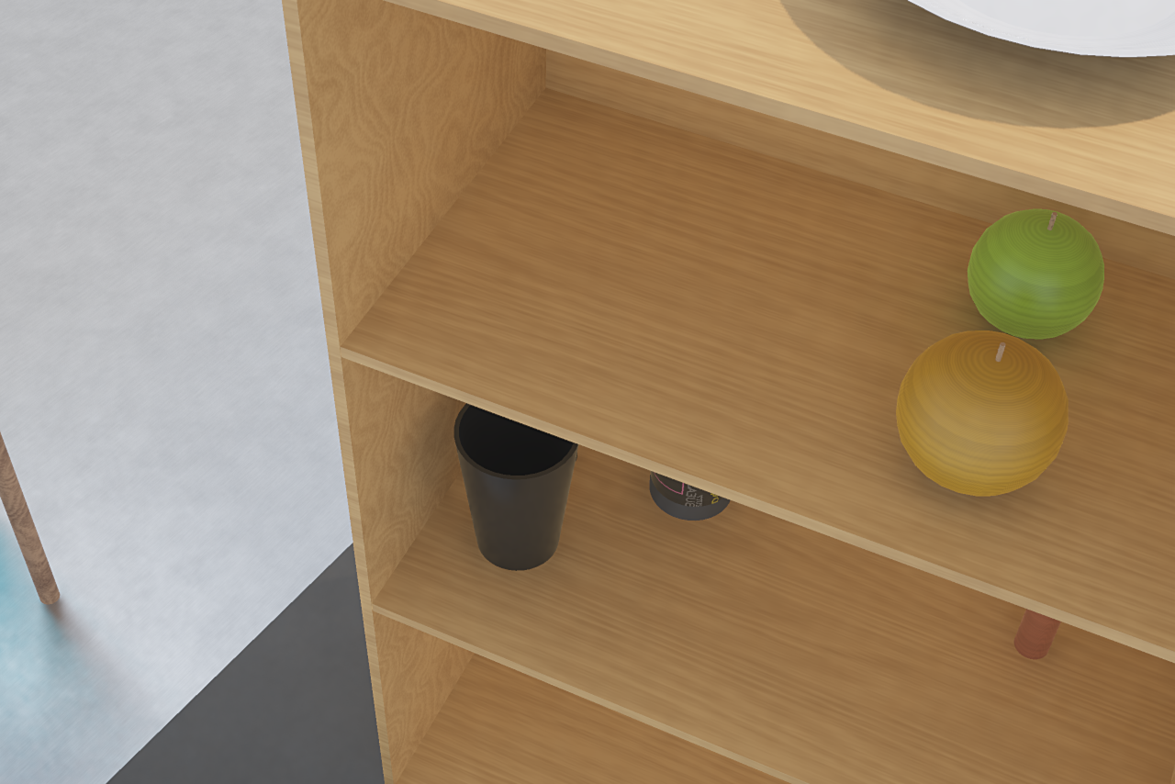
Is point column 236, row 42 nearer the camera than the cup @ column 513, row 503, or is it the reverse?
the cup @ column 513, row 503
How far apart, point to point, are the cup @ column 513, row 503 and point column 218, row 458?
157.8cm
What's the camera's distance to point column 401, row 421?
94.8cm
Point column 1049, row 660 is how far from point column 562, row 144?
43.4cm
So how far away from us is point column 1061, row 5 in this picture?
64.7cm
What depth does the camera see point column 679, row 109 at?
95.3cm
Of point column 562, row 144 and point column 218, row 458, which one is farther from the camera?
point column 218, row 458
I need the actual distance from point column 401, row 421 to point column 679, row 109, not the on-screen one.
24.8cm
